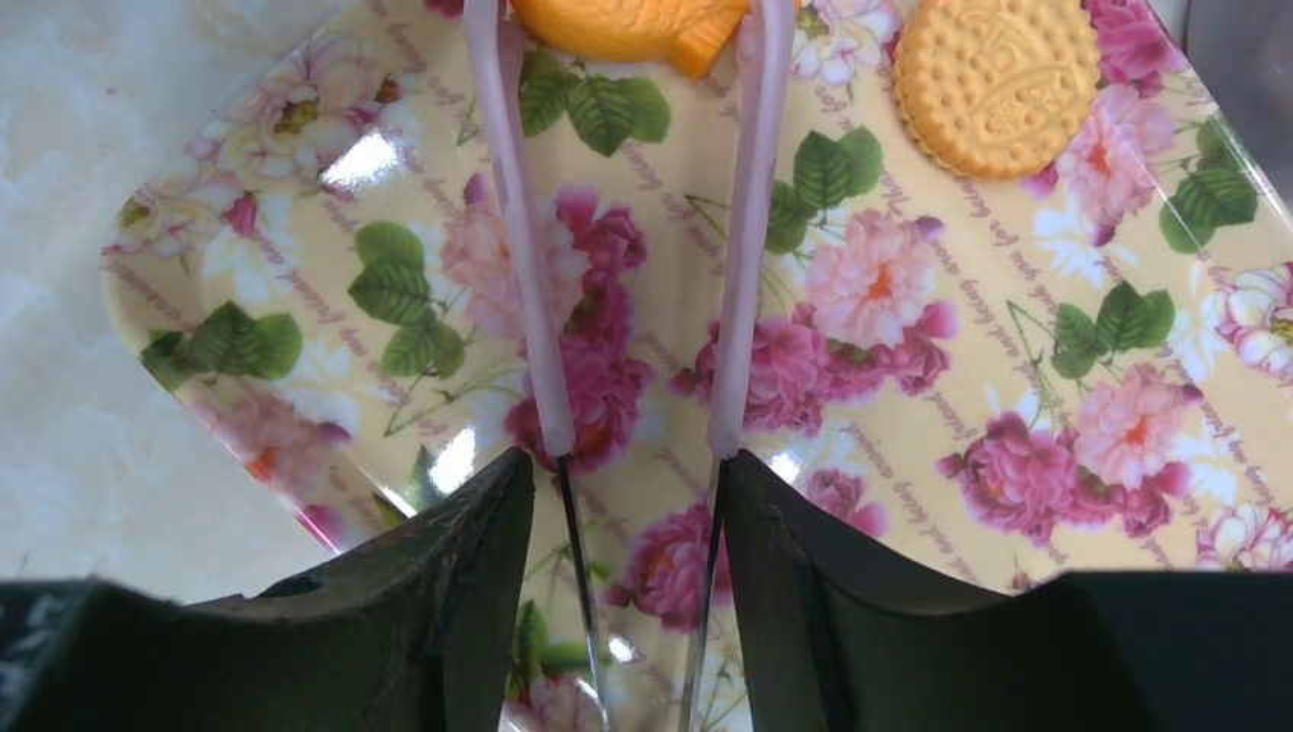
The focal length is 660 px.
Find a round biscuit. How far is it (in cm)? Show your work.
Pixel: (996, 63)
Edge pixels: (894, 89), (1097, 89)
Span in the image = 1097 - 894 = 203 px
Real span ≈ 4.7 cm
Depth = focal length * real span / span in the image = 660 * 4.7 / 203 = 15.3 cm
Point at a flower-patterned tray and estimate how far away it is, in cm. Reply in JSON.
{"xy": [976, 383], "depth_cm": 16.1}
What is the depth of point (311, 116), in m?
0.136
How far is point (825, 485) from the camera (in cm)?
15.9
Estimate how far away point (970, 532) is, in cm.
16.5
